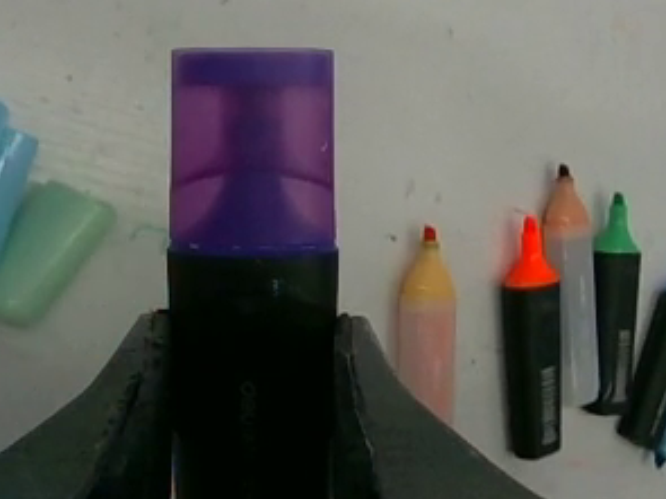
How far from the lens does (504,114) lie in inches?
14.29

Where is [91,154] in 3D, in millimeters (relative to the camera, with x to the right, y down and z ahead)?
(-72, -28, 261)

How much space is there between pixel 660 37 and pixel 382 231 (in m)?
0.20

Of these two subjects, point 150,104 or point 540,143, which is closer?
point 150,104

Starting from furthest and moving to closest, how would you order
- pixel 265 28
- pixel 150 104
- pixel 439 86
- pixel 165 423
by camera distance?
1. pixel 439 86
2. pixel 265 28
3. pixel 150 104
4. pixel 165 423

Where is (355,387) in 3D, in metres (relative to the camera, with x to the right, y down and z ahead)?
(0.003, 0.017, 0.113)

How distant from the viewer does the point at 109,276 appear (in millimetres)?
267

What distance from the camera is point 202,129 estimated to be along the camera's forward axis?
131mm

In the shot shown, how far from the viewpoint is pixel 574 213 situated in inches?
14.68

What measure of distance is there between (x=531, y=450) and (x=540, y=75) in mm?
157

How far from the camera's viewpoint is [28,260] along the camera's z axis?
0.765 feet

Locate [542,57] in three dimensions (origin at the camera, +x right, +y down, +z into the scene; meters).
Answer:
(0.090, -0.083, 0.376)

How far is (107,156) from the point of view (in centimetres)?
26.4

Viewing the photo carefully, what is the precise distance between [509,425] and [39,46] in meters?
0.24

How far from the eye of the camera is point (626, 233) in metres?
0.39

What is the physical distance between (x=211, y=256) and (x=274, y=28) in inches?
7.08

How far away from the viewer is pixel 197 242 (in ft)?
0.44

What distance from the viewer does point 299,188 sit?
133 millimetres

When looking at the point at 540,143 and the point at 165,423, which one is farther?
the point at 540,143

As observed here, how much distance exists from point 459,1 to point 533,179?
0.08 meters

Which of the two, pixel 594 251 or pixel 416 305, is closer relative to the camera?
pixel 416 305

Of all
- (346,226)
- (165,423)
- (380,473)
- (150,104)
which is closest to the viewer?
(380,473)

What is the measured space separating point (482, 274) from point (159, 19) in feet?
0.55
